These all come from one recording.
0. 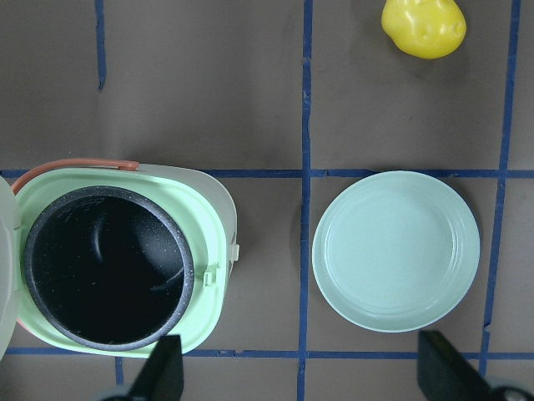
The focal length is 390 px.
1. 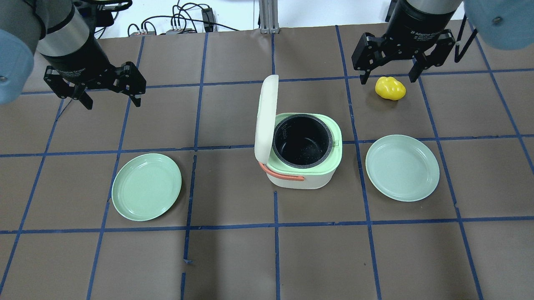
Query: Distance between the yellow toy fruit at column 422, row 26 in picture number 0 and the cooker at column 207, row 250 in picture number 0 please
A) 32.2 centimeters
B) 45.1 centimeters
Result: A) 32.2 centimeters
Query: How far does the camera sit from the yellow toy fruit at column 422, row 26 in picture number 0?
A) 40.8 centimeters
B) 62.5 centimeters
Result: A) 40.8 centimeters
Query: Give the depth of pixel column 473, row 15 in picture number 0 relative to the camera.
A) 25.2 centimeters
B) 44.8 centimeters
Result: B) 44.8 centimeters
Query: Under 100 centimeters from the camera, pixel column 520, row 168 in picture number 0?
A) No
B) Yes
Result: B) Yes
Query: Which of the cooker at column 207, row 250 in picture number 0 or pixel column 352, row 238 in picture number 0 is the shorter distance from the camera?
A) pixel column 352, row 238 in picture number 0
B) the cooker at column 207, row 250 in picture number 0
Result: B) the cooker at column 207, row 250 in picture number 0
